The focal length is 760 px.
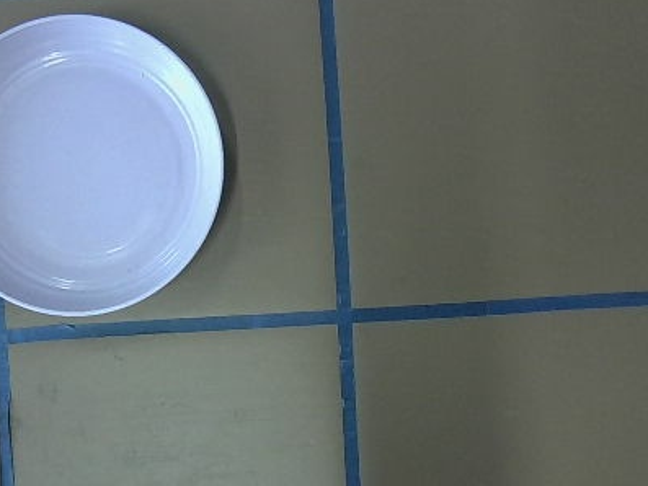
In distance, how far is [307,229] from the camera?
0.520m

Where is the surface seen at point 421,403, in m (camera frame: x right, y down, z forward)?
(0.067, 0.111, 0.518)

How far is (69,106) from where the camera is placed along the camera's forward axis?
1.696ft

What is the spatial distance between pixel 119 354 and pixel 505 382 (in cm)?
26.6

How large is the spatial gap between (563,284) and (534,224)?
0.151 ft

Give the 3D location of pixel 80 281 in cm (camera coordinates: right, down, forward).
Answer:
(-16.7, 2.6, 51.2)

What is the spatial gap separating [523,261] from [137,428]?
0.289 m

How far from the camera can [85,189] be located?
51.7cm

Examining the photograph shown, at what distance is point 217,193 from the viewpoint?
503mm

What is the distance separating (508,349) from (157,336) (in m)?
0.242

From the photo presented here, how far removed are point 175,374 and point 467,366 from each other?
0.660 ft

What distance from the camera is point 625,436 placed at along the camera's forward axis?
0.520 metres

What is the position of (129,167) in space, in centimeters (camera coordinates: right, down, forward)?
(-13.4, -5.2, 51.7)

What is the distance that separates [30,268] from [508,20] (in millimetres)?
369

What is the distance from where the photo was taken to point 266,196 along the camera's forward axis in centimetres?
52.1

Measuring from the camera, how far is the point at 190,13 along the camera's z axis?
52.4cm

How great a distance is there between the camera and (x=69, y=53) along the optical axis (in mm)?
513

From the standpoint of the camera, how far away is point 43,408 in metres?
0.514
